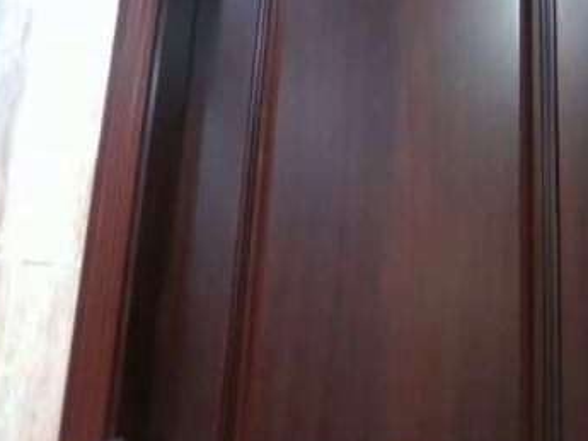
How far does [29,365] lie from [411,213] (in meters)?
0.586

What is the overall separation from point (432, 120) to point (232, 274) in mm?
346

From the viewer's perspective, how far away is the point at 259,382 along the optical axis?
80.6 centimetres

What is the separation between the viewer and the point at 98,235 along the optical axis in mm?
788

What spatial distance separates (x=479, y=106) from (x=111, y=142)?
0.549 meters

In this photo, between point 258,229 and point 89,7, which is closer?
point 258,229

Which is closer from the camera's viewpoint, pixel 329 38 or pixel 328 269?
pixel 328 269

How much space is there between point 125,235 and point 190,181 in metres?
0.162

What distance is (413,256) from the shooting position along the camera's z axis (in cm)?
81.8

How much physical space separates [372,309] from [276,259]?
0.501ft

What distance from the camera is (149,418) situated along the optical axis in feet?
2.648

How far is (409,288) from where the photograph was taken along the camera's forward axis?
80.6cm

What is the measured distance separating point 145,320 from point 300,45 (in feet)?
1.387

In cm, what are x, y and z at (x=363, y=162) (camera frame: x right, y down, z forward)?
(10.3, -6.5, 86.8)

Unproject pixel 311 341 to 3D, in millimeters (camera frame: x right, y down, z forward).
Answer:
(23, 132, 810)

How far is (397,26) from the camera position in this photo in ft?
3.012

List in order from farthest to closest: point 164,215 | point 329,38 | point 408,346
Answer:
point 329,38 > point 164,215 > point 408,346

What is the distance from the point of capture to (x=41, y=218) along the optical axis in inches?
33.08

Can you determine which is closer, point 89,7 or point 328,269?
point 328,269

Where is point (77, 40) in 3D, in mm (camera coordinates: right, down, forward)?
(-368, -230, 922)

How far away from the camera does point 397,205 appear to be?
842 millimetres

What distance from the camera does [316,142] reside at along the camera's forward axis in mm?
891

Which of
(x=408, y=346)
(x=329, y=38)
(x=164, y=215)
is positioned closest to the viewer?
(x=408, y=346)
